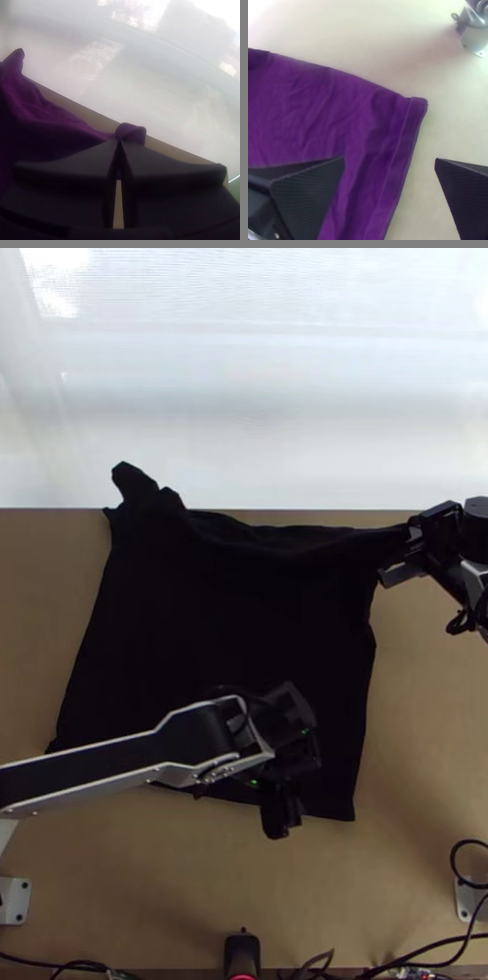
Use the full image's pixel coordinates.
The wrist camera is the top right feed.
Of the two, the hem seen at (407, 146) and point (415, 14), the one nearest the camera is the hem seen at (407, 146).
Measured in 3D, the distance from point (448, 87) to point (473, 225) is 19.3 centimetres.
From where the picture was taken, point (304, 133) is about 18.4 centimetres away.
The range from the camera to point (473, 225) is 5.0 centimetres.
